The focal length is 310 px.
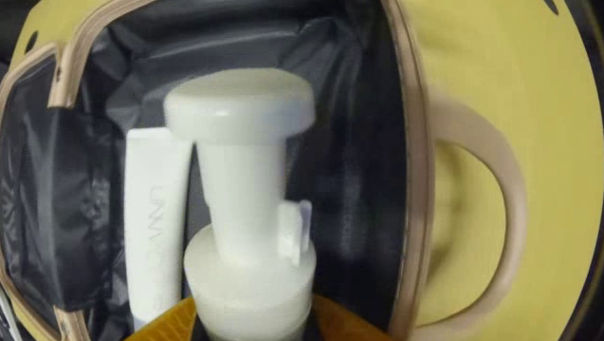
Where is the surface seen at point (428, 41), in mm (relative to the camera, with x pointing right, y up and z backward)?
(109, 121, -226)

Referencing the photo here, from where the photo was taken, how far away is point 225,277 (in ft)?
0.260

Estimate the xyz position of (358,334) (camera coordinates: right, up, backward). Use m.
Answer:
(0.023, -0.065, -0.095)

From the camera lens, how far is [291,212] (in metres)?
0.078

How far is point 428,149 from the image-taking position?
121 mm

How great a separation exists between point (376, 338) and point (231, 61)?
21.5 centimetres

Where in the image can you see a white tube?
[155,220]

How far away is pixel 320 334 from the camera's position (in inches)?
3.75

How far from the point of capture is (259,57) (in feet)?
0.687

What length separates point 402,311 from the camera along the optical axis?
11.9 centimetres

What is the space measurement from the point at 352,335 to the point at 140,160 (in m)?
0.167

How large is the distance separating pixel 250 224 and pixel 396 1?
0.135 meters

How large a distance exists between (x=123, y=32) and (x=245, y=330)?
263 mm

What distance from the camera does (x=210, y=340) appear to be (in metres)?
0.094

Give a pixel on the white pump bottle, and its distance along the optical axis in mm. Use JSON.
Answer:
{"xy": [247, 258], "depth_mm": 79}

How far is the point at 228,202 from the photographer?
71 millimetres
